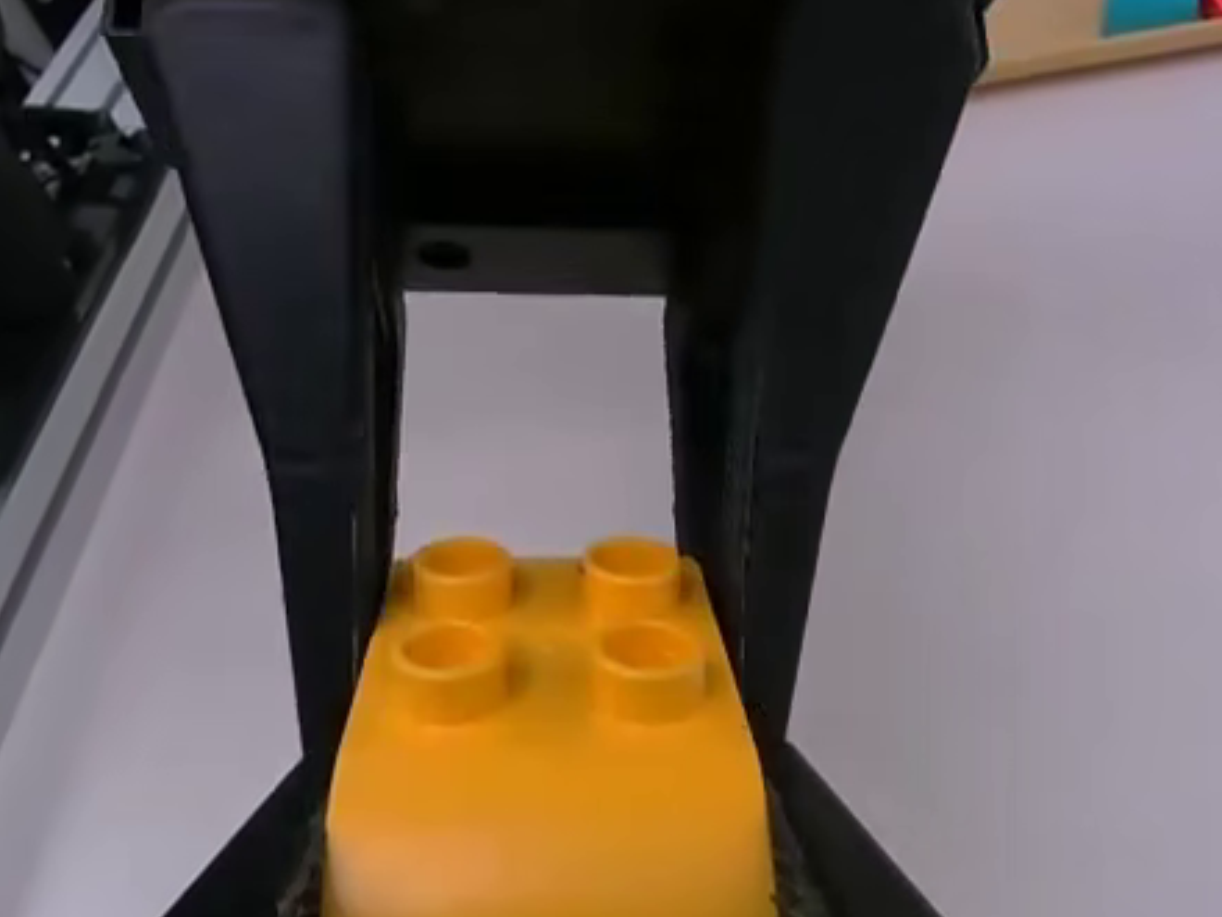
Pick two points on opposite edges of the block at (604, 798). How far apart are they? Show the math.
True size ≈ 3.2 cm
Opposite edges: (329, 798), (765, 798)
Apparent size = 765 − 329 = 436 px
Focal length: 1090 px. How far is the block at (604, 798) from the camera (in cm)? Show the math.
Distance from the camera = focal length × true size ÷ apparent size = 1090 × 3.2 ÷ 436 = 8.0 cm
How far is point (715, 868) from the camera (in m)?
0.075
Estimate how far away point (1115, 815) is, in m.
0.249
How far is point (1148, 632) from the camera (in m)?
0.274
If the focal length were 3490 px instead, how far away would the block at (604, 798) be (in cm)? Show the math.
Distance from the camera = focal length × true size ÷ apparent size = 3490 × 3.2 ÷ 436 = 25.6 cm
